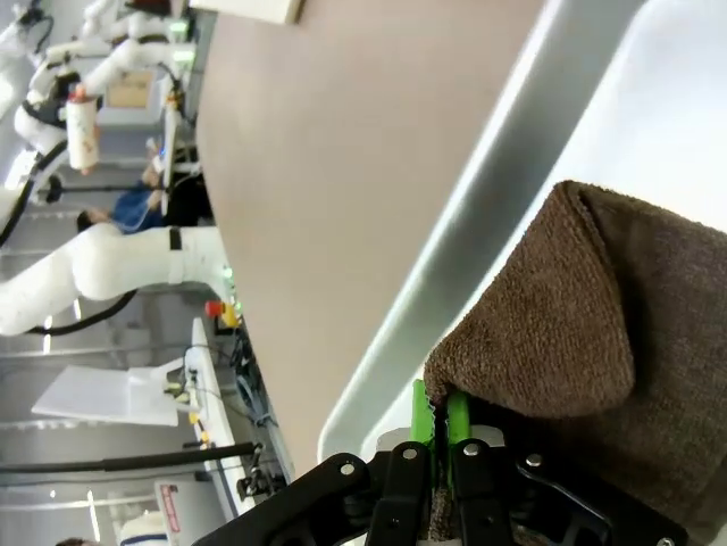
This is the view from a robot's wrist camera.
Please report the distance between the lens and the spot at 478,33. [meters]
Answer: It's roughly 0.153 meters from the lens.
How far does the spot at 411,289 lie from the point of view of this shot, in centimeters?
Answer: 17.3 centimeters, roughly.
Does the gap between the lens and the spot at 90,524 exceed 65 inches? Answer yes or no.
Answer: Yes
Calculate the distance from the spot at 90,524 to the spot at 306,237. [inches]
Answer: Best guess: 120.7 inches.
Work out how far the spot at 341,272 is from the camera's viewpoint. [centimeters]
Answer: About 27.2 centimeters from the camera.
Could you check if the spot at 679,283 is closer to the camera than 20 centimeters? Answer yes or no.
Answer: Yes
